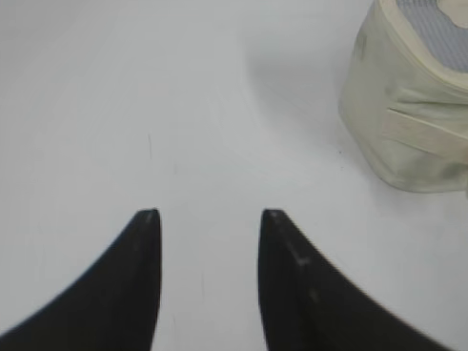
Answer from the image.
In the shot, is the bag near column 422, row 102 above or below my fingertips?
Above
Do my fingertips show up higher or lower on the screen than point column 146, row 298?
Higher
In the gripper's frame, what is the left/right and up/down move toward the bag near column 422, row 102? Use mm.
Right 173 mm, down 51 mm
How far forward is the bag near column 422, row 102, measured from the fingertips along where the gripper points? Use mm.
~255 mm
